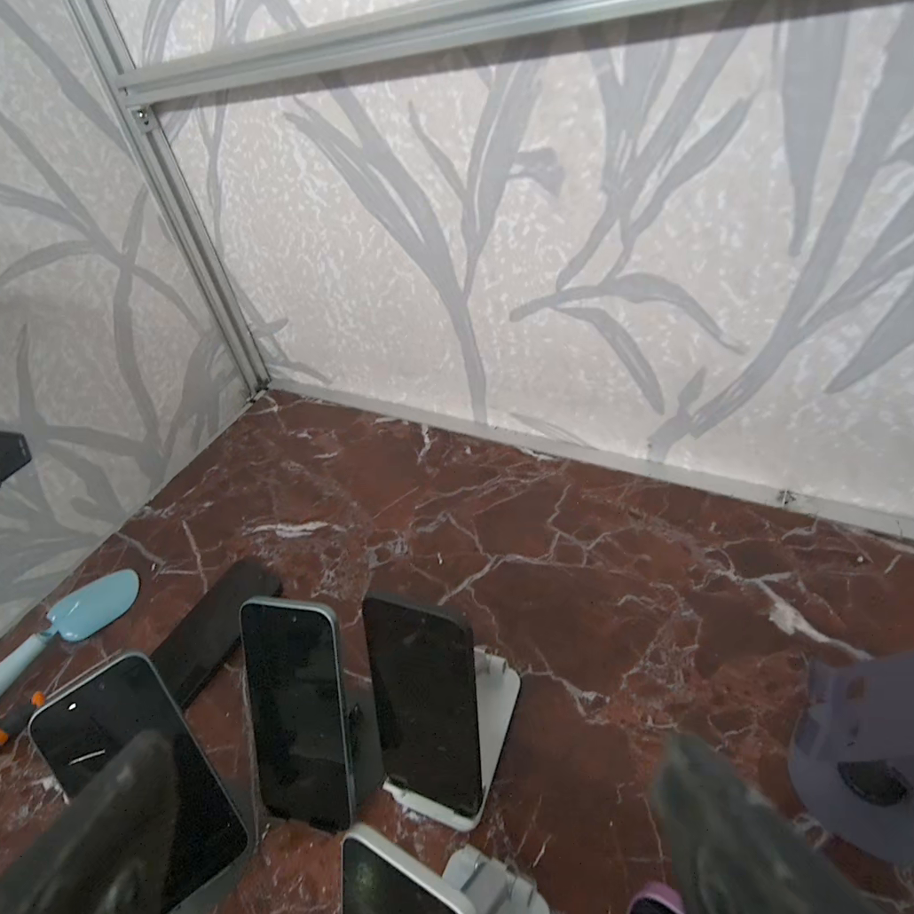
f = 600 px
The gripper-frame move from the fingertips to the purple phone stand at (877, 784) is 274 mm to the right, 251 mm down and 166 mm forward.
